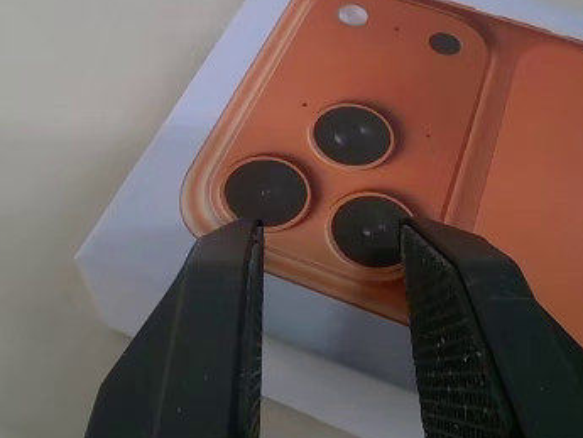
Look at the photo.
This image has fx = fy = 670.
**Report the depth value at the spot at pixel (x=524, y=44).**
I'd say 0.134 m.

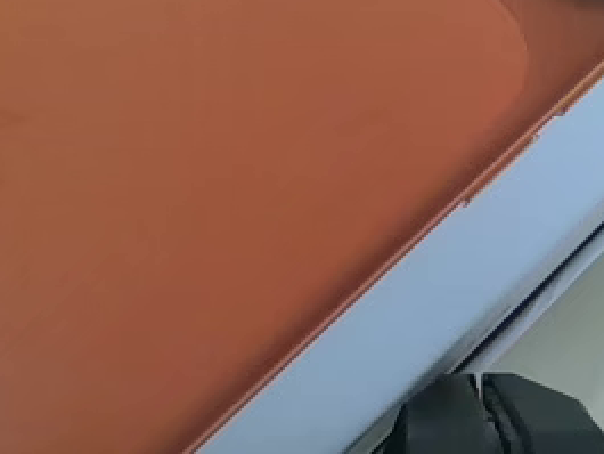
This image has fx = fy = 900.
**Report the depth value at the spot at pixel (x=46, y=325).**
I'd say 0.094 m.

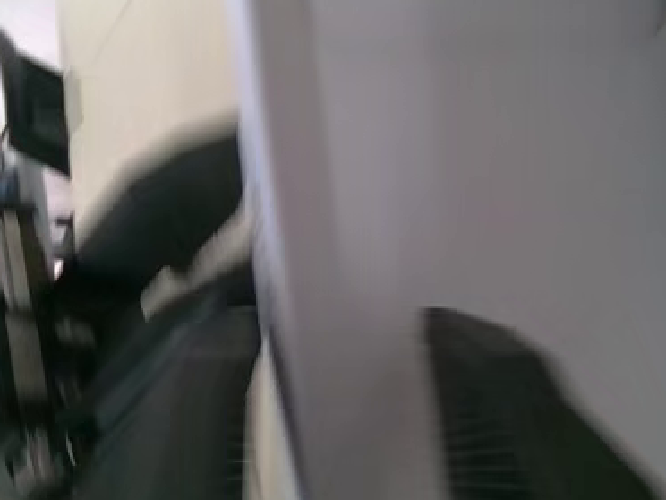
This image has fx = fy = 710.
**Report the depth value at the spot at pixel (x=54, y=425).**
I'd say 0.155 m.

